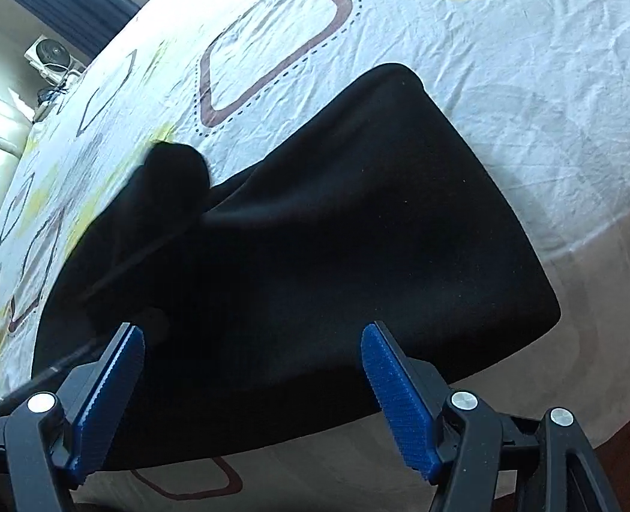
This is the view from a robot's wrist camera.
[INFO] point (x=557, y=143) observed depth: 154mm
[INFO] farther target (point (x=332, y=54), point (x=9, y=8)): point (x=9, y=8)
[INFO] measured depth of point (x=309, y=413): 162mm
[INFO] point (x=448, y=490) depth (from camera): 55mm
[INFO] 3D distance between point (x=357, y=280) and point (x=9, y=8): 3415mm
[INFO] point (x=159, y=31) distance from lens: 708mm
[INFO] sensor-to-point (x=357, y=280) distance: 157mm
